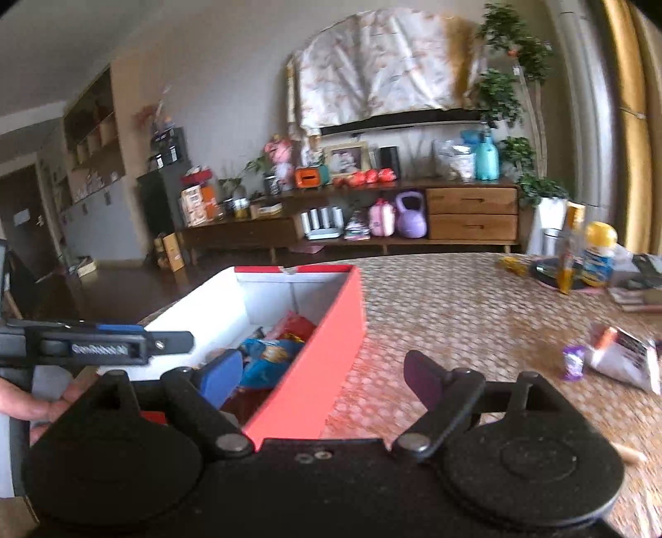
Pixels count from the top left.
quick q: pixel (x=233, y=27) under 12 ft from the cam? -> yes
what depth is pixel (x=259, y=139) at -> around 6.8 ft
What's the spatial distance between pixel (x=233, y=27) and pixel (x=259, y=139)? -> around 3.3 ft
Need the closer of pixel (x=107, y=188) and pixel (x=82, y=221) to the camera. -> pixel (x=107, y=188)
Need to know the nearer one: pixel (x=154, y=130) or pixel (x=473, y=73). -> pixel (x=473, y=73)
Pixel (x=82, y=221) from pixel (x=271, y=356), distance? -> around 14.4 ft
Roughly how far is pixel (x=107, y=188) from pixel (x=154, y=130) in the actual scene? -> around 3.0 ft
